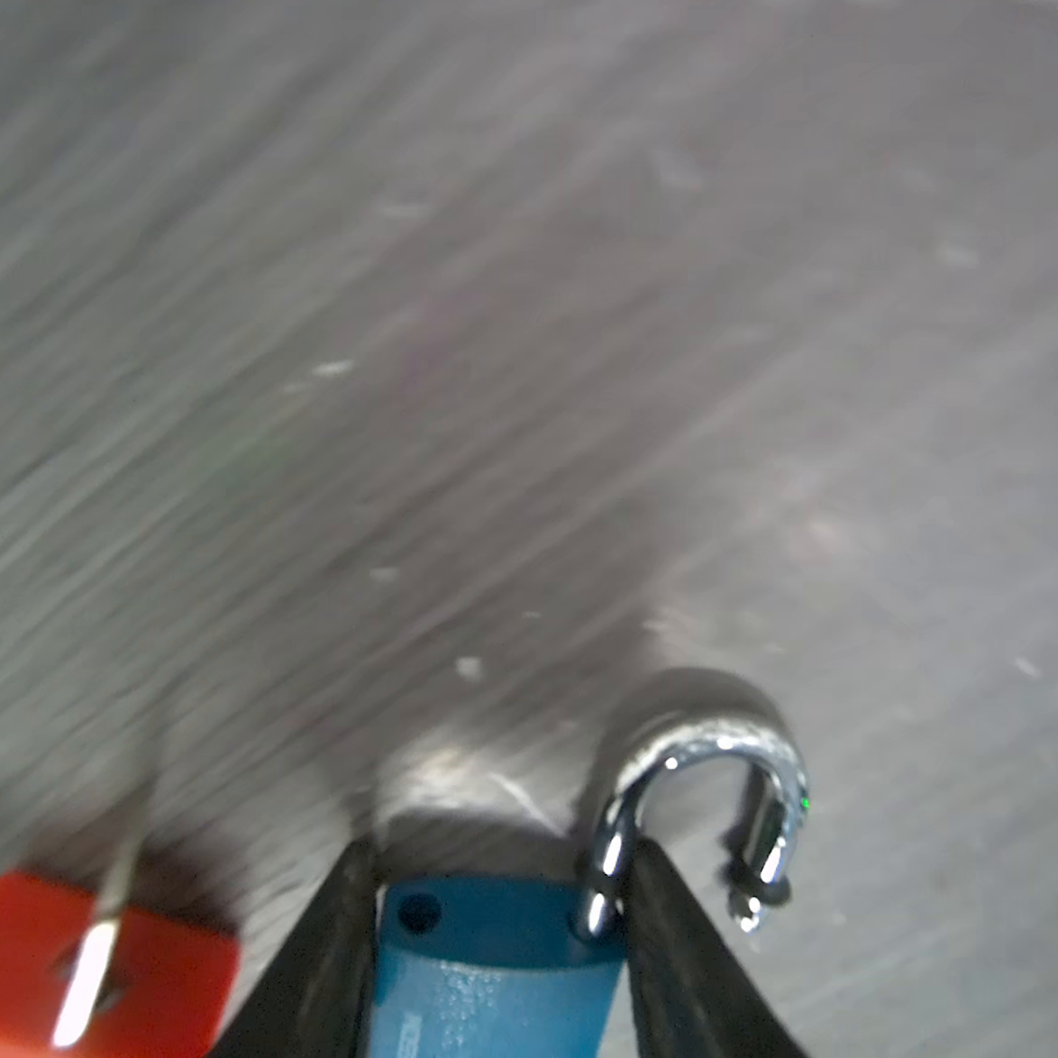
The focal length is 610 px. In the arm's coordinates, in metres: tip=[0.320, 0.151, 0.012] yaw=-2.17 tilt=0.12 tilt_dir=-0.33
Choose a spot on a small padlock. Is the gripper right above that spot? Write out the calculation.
Small padlock: at (493, 969)
Where the gripper would land: (497, 868)
Offset right in the image ≈ -0.001 m
Offset up in the image ≈ -0.001 m
Image right, in the arm's axes = (cos(yaw), sin(yaw)) = (cos(-2.17), sin(-2.17)) = (-0.564, -0.826)
Image up, in the arm's axes = (-sin(yaw), cos(yaw)) = (0.826, -0.564)
Move = offset right × image right + offset up × image up = -0.001 × (-0.564, -0.826) + (-0.001) × (0.826, -0.564) = (0.000, 0.001) m
New position = tip + move = (0.320, 0.151) + (0.000, 0.001) = (0.320, 0.152) m
Length of the move = √(0.000² + 0.001²) = 0.001 m
Lined up (within 0.02 m)? 0.001 < 0.02, so yes
